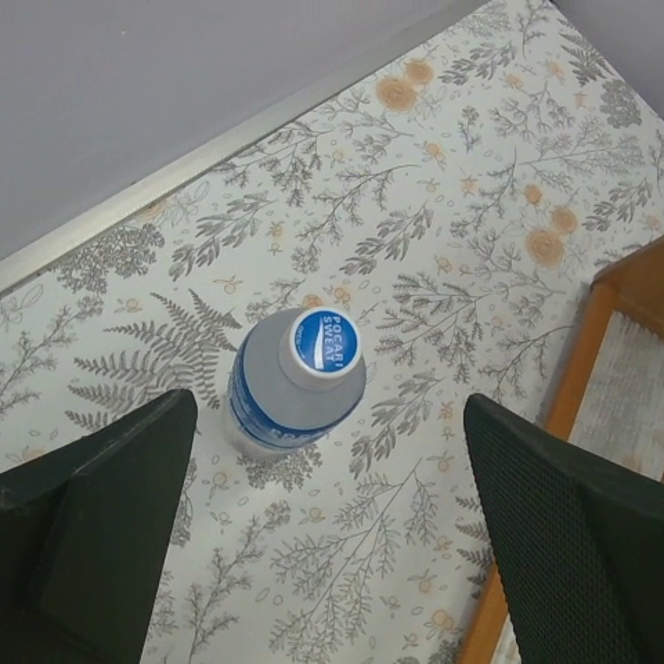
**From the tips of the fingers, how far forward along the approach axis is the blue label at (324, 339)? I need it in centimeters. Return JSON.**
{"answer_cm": 5.1}

